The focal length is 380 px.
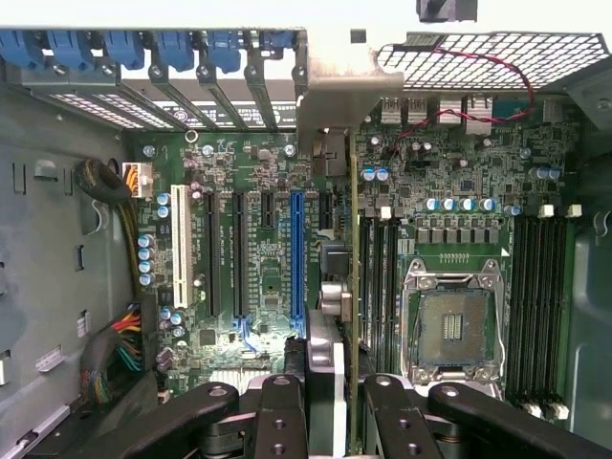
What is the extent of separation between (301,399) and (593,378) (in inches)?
10.51

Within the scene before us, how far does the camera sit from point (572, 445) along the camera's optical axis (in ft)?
0.253

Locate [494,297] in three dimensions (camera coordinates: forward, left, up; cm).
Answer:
(27.4, -13.9, -4.7)

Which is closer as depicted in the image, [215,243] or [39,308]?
[39,308]

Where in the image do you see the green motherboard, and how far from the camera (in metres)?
(460, 183), 0.271 metres

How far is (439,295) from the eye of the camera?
0.276 m

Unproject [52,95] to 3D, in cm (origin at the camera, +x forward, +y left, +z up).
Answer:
(17.2, 11.7, 6.4)

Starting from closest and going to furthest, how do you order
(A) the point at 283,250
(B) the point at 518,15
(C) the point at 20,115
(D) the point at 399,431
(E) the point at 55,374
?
(D) the point at 399,431
(B) the point at 518,15
(C) the point at 20,115
(E) the point at 55,374
(A) the point at 283,250

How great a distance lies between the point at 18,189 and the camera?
167 millimetres

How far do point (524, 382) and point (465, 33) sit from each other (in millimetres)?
264

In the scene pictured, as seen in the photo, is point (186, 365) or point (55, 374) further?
point (186, 365)

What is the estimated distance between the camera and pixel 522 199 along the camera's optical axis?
0.896ft

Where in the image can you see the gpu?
(349,268)

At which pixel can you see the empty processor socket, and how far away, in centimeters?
(450, 326), 27.9 centimeters

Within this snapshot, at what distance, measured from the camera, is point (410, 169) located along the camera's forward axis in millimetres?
268

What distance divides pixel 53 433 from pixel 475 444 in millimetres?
192

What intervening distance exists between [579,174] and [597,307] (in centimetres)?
9.5

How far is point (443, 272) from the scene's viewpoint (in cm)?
27.5

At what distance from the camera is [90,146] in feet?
0.731

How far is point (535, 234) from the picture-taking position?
271mm
